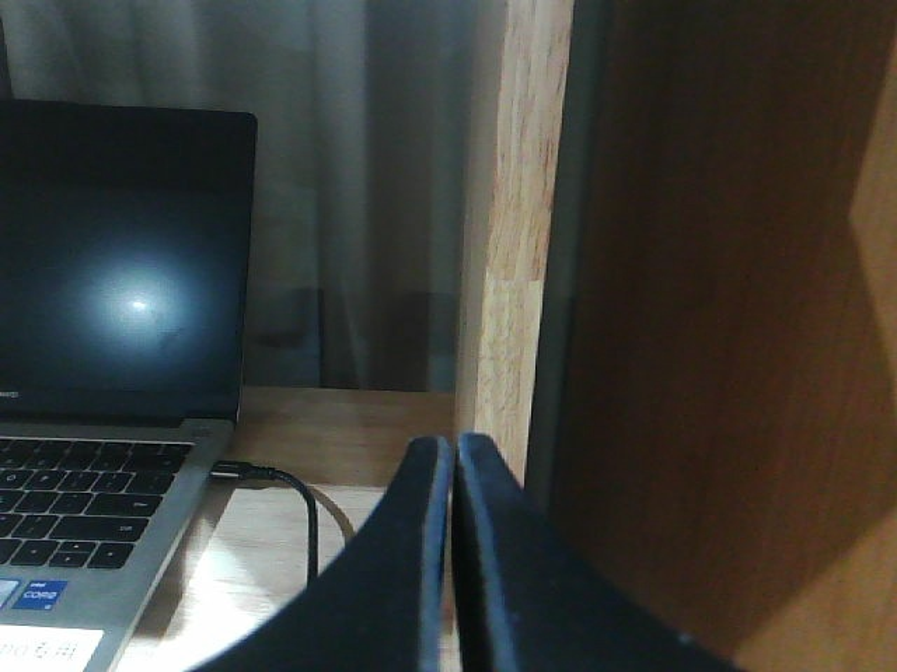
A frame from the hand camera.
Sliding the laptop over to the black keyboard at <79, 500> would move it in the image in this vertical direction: down.
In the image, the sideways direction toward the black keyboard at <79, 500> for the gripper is left.
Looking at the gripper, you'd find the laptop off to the left in this shot.
